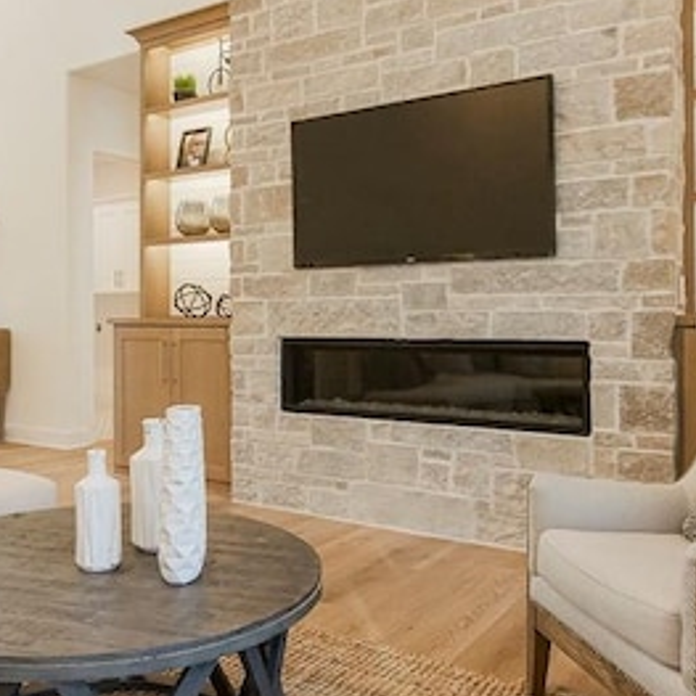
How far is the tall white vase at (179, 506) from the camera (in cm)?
150.0
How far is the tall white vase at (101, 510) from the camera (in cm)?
157.3
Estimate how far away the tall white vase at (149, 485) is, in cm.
167.0
